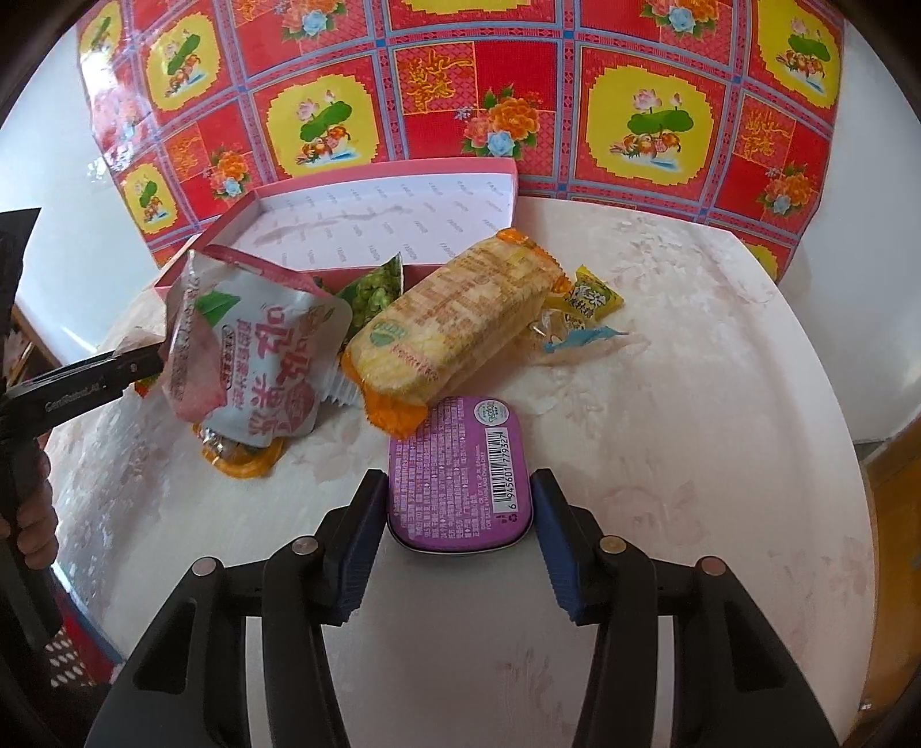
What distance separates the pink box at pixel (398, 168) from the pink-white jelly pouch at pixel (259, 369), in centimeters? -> roughly 25.3 centimeters
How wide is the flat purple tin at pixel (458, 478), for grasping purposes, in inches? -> roughly 1.8 inches
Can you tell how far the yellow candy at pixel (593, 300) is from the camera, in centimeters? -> roughly 17.5 centimeters
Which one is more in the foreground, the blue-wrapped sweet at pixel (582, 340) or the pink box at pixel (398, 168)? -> the blue-wrapped sweet
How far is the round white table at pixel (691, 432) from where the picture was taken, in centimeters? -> roughly 13.4 centimeters
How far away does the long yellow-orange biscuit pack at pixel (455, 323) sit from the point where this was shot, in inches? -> roughly 4.9 inches
